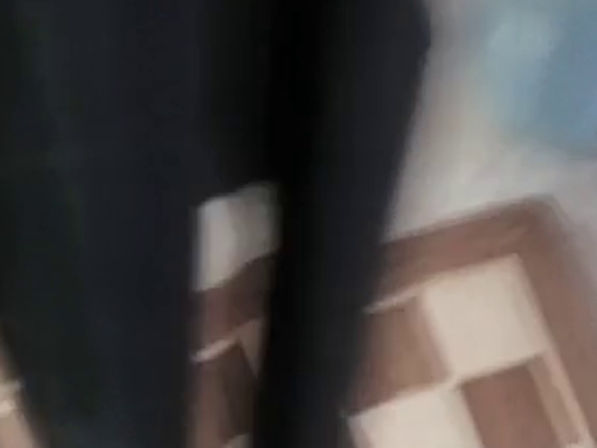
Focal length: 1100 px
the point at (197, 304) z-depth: 0.09 m
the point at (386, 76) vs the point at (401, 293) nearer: the point at (386, 76)
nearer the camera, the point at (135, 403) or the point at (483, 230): the point at (135, 403)
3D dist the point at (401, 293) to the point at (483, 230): 0.04 m
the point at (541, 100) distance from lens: 0.36 m
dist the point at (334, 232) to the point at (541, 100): 0.27 m
